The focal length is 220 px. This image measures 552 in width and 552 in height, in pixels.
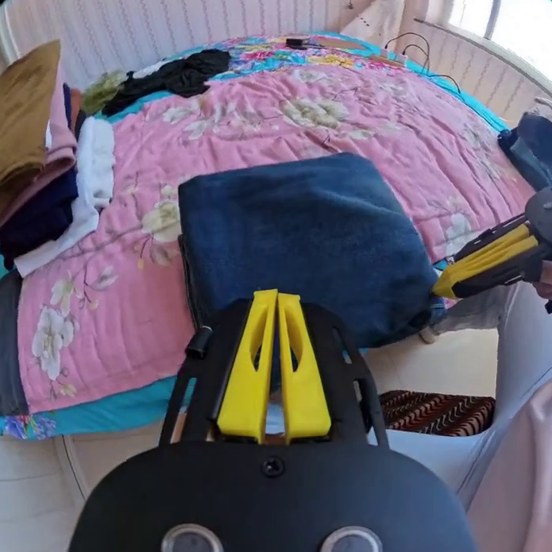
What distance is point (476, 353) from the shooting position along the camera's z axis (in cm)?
71.1

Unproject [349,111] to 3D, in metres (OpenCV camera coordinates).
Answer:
(0.176, -0.411, 0.457)

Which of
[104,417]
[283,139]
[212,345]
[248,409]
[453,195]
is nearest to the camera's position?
[248,409]

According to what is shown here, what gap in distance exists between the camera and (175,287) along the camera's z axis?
0.287 meters

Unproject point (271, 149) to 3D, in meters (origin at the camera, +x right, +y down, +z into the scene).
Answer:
(-0.010, -0.246, 0.401)

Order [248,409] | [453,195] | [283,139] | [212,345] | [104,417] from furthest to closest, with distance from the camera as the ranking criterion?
1. [283,139]
2. [453,195]
3. [104,417]
4. [212,345]
5. [248,409]

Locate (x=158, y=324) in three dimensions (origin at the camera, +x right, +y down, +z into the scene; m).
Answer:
(-0.156, 0.062, 0.270)

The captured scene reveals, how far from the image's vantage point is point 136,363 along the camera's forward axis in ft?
0.842

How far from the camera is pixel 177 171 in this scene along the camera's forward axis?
1.253ft

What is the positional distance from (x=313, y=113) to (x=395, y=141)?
206 mm

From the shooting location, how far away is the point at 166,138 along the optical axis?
45.0 cm

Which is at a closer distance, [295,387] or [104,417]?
[295,387]

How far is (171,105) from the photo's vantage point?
53.1 cm

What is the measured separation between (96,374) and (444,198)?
2.096 feet

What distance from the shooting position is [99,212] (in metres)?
0.361

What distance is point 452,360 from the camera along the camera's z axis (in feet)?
2.338

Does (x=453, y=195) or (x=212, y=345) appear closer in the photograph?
(x=212, y=345)

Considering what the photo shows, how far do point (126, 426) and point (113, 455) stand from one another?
810 millimetres

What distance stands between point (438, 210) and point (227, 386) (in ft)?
1.344

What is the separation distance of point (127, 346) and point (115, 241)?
17.9cm

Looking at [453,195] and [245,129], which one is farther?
[245,129]

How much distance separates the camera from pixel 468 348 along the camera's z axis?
724 mm

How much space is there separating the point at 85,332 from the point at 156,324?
138 millimetres
